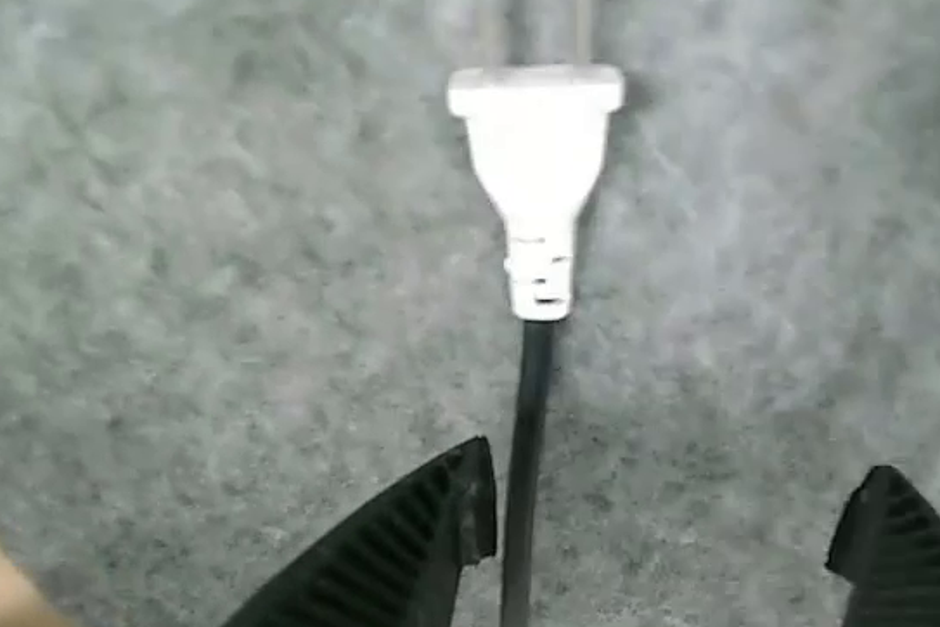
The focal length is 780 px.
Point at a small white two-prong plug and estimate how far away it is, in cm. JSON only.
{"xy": [535, 120], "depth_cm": 10.7}
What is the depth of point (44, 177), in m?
0.12
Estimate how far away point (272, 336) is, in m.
0.13
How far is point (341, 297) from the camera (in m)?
0.13
